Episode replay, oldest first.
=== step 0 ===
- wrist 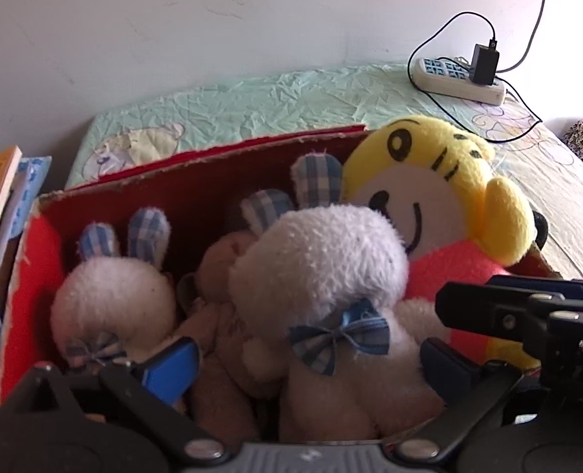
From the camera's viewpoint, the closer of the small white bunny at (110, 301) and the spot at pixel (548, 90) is the small white bunny at (110, 301).
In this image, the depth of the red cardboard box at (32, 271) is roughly one hundred eighty-three millimetres.
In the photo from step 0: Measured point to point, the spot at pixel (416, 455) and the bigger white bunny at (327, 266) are ninety-one millimetres apart.
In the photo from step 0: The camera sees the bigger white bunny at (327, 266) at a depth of one hundred forty millimetres.
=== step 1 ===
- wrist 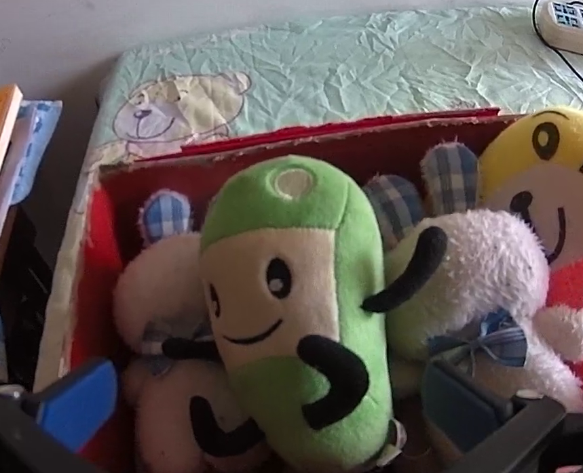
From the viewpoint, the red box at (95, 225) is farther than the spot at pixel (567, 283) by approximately forty-two millimetres.
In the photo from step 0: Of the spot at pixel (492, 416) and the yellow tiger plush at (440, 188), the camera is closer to the spot at pixel (492, 416).
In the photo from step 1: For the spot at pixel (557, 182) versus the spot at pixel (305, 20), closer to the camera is the spot at pixel (557, 182).
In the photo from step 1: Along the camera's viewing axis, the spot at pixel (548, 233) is two hundred sixteen millimetres out.
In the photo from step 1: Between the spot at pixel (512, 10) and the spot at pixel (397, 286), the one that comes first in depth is the spot at pixel (397, 286).
